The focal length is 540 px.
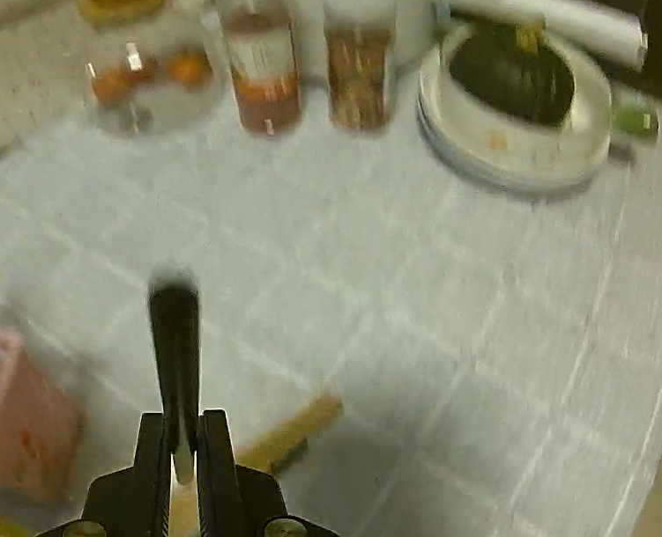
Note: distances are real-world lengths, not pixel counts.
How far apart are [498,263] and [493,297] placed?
0.030 meters

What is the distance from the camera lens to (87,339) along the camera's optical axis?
0.347 metres

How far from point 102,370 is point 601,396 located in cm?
33.7

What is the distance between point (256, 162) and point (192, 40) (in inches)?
5.28

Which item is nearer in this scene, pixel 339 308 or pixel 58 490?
pixel 58 490

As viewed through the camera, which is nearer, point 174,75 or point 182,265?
point 182,265

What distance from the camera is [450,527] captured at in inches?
11.06

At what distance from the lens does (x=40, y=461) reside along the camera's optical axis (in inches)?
10.18

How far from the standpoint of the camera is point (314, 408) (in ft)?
1.054

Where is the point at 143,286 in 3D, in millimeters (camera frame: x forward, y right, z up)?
(374, -134, -13)

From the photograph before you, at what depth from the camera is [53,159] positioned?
1.509ft

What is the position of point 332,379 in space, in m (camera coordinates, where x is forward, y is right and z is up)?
(0.336, 0.002, -0.069)

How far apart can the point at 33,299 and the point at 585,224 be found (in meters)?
0.441

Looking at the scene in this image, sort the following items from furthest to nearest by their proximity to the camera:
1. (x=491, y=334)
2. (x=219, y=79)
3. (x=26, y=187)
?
(x=219, y=79) → (x=26, y=187) → (x=491, y=334)

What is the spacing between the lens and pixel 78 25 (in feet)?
1.982

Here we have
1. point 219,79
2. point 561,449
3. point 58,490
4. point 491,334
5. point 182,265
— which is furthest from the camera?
point 219,79

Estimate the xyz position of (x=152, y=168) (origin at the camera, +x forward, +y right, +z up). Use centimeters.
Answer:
(44.6, -15.2, 8.8)

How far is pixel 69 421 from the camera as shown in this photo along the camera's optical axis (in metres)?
0.297

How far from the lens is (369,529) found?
0.921 ft

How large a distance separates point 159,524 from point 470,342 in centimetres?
30.0

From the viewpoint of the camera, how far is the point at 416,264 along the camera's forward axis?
0.388m

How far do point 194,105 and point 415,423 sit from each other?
347mm

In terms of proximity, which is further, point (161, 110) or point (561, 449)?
point (161, 110)
